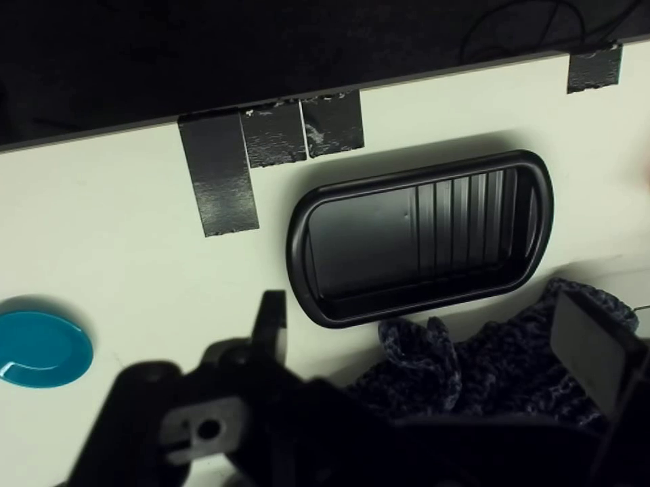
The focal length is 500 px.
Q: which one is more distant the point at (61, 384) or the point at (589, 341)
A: the point at (61, 384)
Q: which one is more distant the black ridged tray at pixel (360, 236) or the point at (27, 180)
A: the black ridged tray at pixel (360, 236)
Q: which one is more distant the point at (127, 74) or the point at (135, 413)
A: the point at (127, 74)
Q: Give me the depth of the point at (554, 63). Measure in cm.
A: 43.5 centimeters
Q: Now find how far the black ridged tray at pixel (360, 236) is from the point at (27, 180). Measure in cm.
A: 28.7 centimeters
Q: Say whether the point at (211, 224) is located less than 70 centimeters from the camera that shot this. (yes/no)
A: yes
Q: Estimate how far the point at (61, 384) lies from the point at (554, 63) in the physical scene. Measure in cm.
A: 54.9 centimeters
